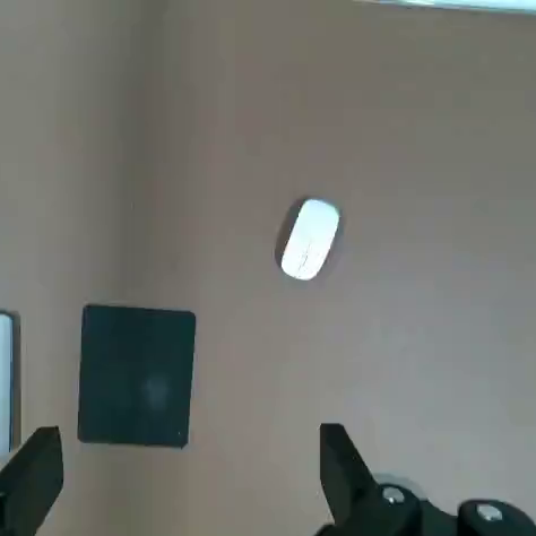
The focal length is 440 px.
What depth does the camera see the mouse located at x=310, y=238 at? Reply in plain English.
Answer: Depth: 606 mm.
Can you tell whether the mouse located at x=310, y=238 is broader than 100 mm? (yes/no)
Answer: No
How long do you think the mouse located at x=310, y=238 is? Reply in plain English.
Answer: around 114 mm
